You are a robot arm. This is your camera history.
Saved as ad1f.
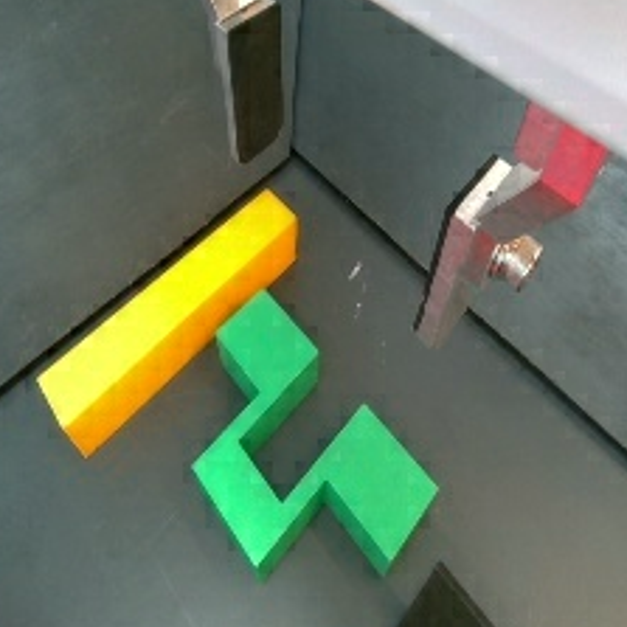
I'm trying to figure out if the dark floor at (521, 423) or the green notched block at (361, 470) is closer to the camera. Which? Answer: The green notched block.
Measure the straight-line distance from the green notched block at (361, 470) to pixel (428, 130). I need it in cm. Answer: Around 20.1 cm.
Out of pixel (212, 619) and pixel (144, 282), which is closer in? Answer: Pixel (212, 619).
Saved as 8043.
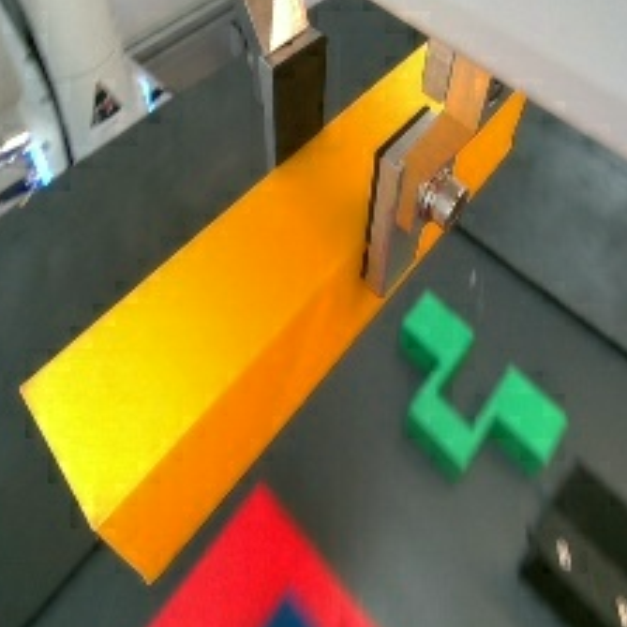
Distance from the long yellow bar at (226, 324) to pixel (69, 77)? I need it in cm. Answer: Around 43.3 cm.
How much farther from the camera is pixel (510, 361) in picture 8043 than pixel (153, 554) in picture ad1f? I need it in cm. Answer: 19.7 cm.
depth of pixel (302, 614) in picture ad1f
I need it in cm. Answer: Around 25.9 cm.
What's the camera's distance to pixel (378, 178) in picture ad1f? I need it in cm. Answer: Around 38.7 cm.
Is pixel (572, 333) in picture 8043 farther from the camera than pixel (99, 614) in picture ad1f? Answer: Yes.
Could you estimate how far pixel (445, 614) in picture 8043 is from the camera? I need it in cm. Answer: Around 35.7 cm.
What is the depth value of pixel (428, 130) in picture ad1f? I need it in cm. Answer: Around 34.0 cm.
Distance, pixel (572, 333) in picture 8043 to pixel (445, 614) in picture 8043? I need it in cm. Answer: Around 27.7 cm.
